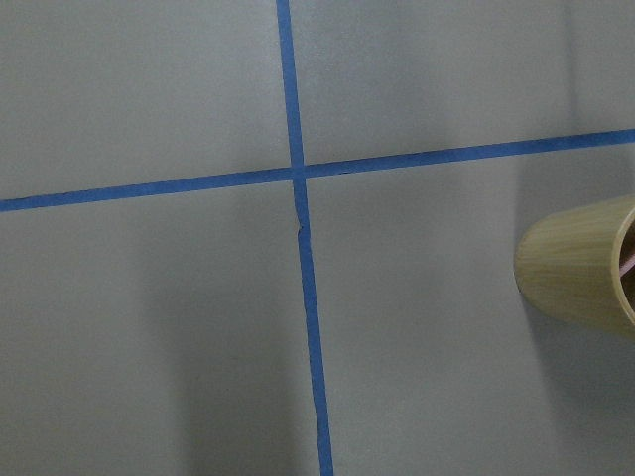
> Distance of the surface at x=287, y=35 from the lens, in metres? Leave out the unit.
0.361
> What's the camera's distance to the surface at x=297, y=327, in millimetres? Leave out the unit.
354
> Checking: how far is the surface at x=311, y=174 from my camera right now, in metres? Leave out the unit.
0.357
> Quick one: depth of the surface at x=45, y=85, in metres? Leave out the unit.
0.371
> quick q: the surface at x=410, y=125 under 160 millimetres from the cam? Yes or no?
no
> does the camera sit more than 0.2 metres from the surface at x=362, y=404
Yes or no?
yes
